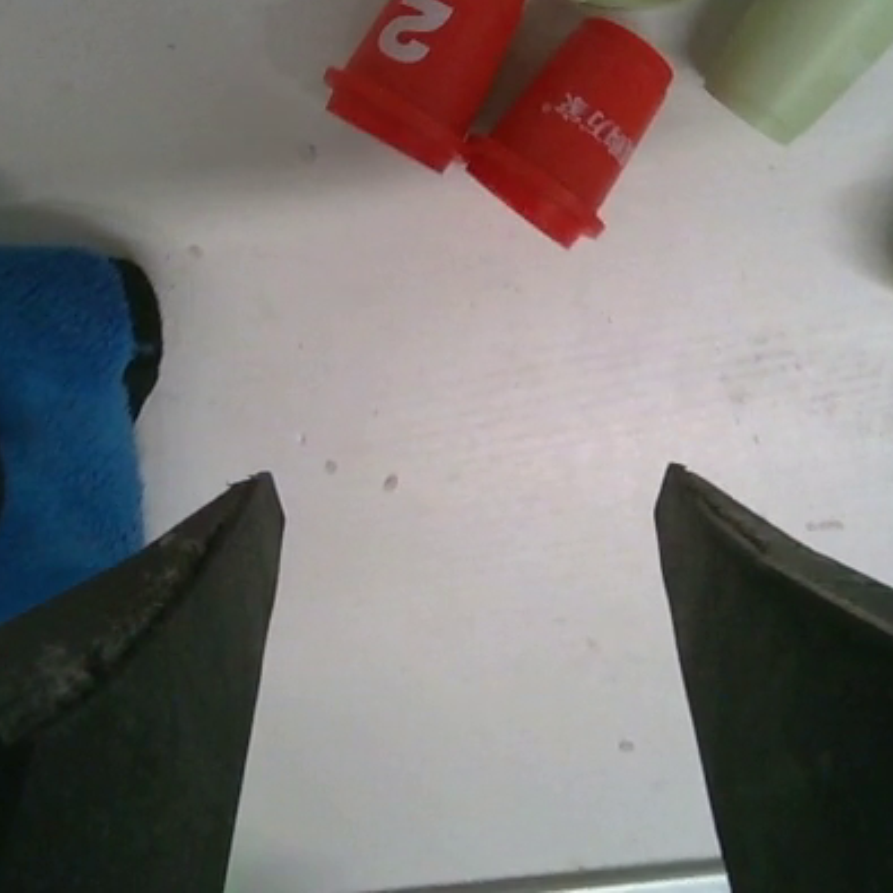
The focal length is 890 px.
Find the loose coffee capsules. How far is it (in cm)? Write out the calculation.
Position in the image: (577, 125)
Opposite edges: (515, 209), (659, 55)
Size in the image = sqrt((659 - 515)^2 + (209 - 55)^2) = 211 px
Physical size: about 4.5 cm
Depth = focal length * physical size / size in the image = 890 * 4.5 / 211 = 19.0 cm
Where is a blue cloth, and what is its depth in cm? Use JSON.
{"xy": [48, 396], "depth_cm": 21.1}
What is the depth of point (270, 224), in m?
0.23
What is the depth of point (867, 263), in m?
0.22
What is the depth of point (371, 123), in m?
0.18
